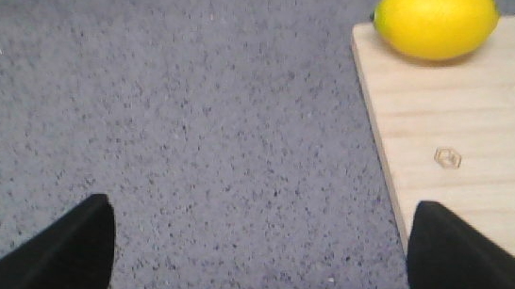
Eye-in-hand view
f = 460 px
1. After going 10 cm forward, am I still short of the lemon at (x=437, y=15)?
[a] No
[b] Yes
b
2. left/right + up/down from the gripper axis to the lemon at (x=437, y=15)
[a] left: 12 cm, up: 1 cm
[b] right: 12 cm, up: 1 cm
b
